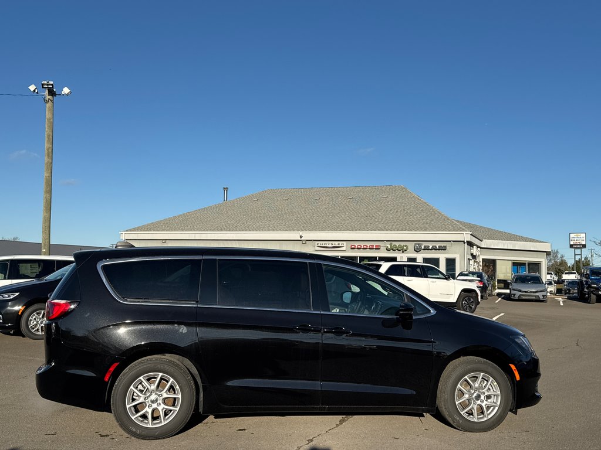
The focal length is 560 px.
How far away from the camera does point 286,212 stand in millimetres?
37875

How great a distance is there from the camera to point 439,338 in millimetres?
5430

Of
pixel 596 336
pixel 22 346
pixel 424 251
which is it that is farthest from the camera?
pixel 424 251

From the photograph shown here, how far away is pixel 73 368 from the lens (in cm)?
513

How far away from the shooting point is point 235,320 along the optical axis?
17.1ft

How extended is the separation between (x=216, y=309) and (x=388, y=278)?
177cm

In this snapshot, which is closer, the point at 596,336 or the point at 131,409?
the point at 131,409

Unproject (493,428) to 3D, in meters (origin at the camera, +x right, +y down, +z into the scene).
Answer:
(1.91, 2.01, 5.53)

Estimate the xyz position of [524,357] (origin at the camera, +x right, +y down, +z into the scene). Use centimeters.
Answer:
(225, 133, 562)

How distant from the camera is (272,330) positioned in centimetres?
522

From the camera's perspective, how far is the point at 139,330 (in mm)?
5137

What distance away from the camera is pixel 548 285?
4019 cm

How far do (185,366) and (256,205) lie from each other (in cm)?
3477

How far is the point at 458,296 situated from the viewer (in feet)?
65.7

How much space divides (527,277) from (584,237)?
4925 centimetres

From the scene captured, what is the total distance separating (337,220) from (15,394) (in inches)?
1183

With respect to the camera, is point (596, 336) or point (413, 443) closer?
point (413, 443)

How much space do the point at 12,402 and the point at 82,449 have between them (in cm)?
200

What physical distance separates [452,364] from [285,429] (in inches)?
69.5

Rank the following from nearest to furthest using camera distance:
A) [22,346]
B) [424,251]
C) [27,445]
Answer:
[27,445] → [22,346] → [424,251]

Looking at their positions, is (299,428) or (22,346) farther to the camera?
(22,346)

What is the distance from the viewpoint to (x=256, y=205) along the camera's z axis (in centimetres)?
3978

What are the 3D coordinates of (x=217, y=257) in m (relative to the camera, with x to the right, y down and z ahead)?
(-0.83, 0.32, 5.57)
